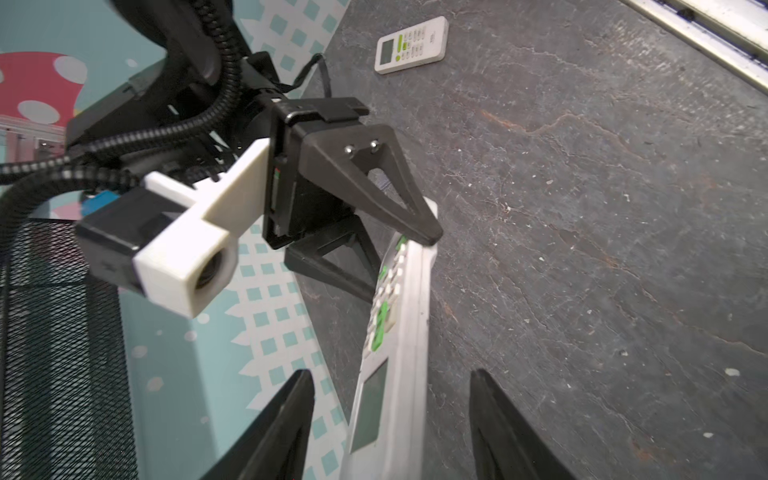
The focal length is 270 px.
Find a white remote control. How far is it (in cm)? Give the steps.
Location: (414, 47)
Endpoints: (405, 28), (417, 65)
Size in pixels = sqrt((417 - 405)^2 + (65 - 28)^2) = 39 px
True size ≈ 6.8 cm
Distance from the camera = focal length * true size / size in pixels = 270 * 6.8 / 39 = 47.1 cm
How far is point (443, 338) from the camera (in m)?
0.416
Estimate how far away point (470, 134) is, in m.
0.393
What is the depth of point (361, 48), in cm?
54.0
